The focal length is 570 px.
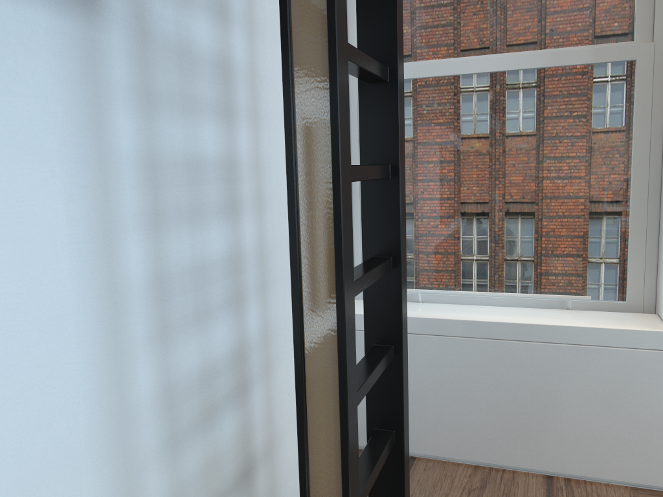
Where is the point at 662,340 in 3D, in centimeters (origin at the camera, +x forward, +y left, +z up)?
(229, -132, -37)

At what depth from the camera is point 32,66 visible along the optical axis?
1085mm

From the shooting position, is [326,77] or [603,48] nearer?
[326,77]

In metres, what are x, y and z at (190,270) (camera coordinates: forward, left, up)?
(1.59, 0.39, -0.06)

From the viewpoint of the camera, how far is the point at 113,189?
1.30m

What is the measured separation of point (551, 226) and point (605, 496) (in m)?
1.17

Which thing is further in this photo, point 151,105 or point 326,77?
point 151,105

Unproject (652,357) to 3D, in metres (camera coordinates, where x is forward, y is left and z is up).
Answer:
(2.31, -1.29, -0.44)

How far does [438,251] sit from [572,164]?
28.8 inches

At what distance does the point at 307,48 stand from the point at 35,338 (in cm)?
77

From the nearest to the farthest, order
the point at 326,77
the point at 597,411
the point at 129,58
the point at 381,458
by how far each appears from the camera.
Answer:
the point at 326,77 → the point at 129,58 → the point at 381,458 → the point at 597,411

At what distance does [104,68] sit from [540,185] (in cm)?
204

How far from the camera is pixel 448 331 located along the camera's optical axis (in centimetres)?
257

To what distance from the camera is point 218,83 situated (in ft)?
5.64

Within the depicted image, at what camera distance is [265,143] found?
2020 millimetres

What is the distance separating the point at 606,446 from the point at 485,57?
1.81 m

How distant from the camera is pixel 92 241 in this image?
1.24m

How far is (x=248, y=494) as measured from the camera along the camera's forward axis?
1.95m

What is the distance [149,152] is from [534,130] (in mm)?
1875

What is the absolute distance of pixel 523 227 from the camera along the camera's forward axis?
272 centimetres

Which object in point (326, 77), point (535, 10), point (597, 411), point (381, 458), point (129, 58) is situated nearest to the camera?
point (326, 77)

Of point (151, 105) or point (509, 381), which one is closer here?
point (151, 105)

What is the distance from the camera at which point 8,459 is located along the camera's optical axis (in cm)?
105
